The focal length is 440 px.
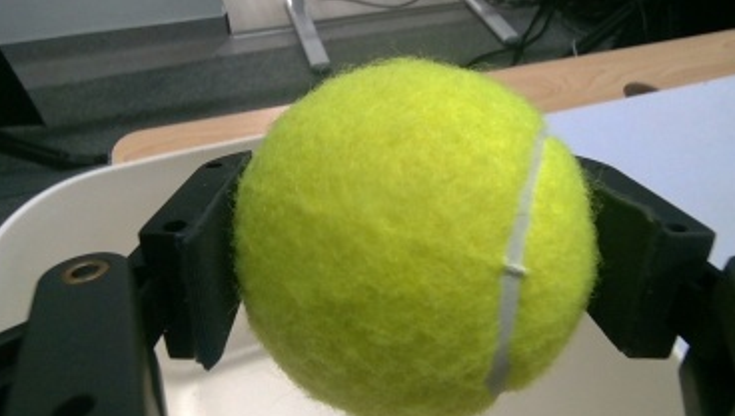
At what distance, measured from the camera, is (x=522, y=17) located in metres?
1.886

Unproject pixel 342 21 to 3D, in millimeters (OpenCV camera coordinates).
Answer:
(-100, -753, 1767)

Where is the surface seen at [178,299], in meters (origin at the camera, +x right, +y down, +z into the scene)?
(-0.034, 0.016, 0.077)

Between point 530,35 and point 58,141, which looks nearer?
point 58,141

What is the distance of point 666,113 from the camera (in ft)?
1.430

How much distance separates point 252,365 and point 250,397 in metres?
0.018

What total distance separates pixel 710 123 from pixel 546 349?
502mm

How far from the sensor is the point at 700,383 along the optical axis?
69 mm

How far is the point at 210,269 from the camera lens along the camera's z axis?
0.080 metres

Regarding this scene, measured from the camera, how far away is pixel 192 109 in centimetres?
137.0

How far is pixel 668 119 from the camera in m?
0.430

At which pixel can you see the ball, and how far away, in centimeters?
(410, 241), 5.0 centimeters

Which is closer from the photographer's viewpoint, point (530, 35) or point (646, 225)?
point (646, 225)

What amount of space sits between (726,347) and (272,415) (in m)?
0.227

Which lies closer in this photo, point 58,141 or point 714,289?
point 714,289

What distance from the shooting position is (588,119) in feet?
1.372

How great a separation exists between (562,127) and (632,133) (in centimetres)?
6.9

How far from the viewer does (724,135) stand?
42.1cm
